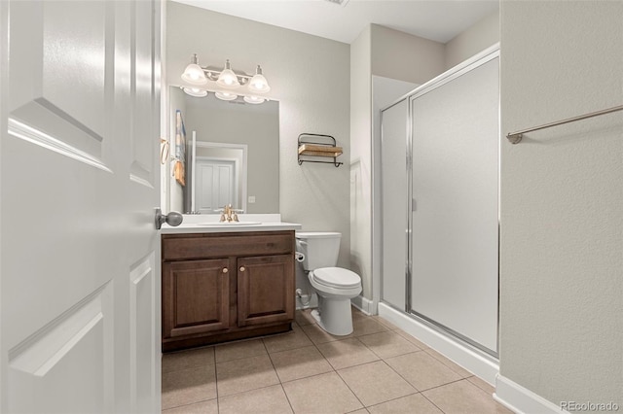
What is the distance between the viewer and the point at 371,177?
2.59 m

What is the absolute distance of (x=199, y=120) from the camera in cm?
243

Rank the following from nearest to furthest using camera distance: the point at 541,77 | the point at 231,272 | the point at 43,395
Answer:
the point at 43,395 < the point at 541,77 < the point at 231,272

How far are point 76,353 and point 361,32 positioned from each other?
306cm

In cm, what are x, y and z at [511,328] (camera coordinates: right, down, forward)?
(96, 59, 138)

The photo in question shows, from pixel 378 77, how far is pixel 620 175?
6.42ft

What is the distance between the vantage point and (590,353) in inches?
43.2

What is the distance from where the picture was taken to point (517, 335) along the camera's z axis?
1.35 metres

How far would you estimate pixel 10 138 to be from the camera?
0.80 ft

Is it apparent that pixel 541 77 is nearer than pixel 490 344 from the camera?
Yes

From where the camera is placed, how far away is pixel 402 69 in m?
2.71

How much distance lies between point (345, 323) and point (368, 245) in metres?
0.73

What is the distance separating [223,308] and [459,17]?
3.05m

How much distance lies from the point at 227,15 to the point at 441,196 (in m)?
2.31

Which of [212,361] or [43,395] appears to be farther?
[212,361]

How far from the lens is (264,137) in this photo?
2602mm

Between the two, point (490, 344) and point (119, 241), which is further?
point (490, 344)

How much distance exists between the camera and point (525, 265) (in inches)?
52.3

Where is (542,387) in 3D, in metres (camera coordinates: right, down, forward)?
(1.00, 0.78, 1.24)

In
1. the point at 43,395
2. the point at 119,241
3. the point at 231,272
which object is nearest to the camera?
the point at 43,395

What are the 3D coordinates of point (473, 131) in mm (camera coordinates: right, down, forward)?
(993, -462, 1764)

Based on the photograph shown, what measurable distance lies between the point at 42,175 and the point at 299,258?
225 cm

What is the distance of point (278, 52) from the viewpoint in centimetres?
263
